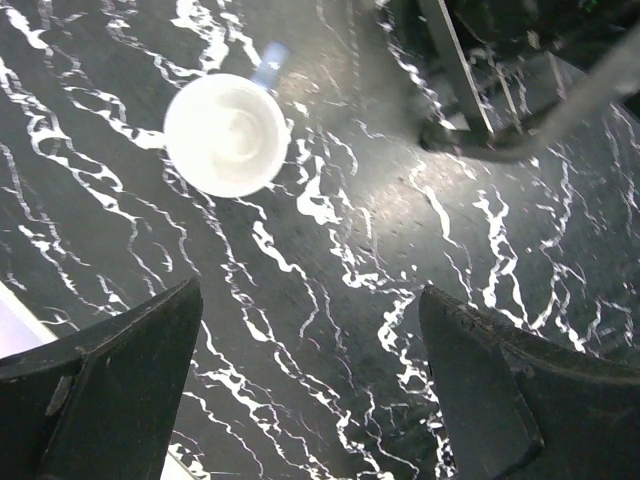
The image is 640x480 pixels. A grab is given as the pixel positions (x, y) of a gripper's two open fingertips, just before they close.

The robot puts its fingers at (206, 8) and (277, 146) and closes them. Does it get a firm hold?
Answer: No

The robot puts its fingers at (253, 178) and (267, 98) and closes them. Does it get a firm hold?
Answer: No

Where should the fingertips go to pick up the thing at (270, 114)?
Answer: [[196, 67], [263, 197]]

